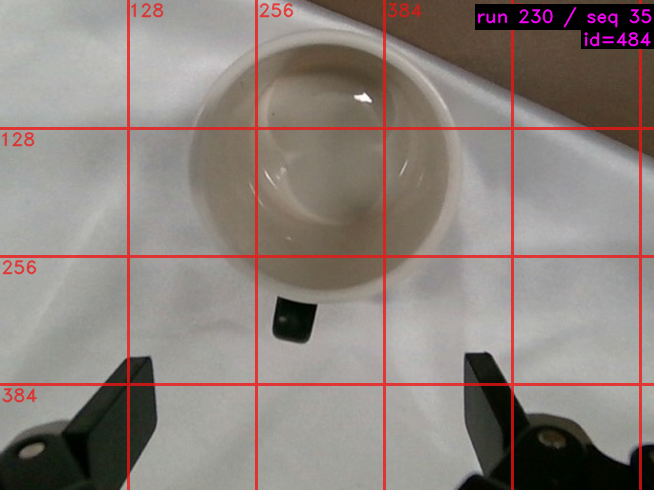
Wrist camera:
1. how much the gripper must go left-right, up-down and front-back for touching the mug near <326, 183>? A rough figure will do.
0 centimeters to the right, then 4 centimeters up, then 10 centimeters forward
